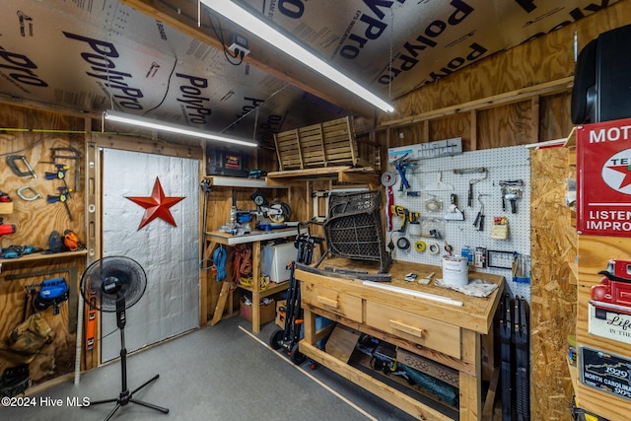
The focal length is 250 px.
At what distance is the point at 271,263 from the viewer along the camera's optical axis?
3.21 m

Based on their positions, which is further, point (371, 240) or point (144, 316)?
point (144, 316)

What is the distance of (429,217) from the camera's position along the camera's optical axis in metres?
2.29

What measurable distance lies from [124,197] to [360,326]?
2.61 meters

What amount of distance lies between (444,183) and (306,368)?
2142mm

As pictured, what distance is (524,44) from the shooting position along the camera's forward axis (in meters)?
1.89

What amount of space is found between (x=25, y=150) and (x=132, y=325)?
74.3 inches

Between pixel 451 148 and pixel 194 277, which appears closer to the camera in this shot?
pixel 451 148

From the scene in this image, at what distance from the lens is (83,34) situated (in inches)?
60.0

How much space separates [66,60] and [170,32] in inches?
32.1

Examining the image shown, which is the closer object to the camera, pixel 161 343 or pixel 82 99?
pixel 82 99

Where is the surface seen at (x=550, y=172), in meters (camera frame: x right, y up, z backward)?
(1.30, 0.21, -1.36)

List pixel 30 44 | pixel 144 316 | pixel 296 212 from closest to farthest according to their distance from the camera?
1. pixel 30 44
2. pixel 144 316
3. pixel 296 212

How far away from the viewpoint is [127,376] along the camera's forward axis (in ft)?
7.57

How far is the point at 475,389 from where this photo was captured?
135 centimetres

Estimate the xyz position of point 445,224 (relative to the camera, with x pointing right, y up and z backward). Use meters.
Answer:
(1.16, -0.12, -2.21)

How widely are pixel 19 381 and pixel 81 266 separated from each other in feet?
3.07

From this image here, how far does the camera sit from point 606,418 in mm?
701

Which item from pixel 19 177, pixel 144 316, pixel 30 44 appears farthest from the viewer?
pixel 144 316

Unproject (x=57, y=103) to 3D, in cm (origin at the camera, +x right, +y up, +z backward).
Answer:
(-228, 95, -218)

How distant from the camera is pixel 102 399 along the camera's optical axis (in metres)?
2.04

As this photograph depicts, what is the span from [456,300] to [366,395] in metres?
1.22

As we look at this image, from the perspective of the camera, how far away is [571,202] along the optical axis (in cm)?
99
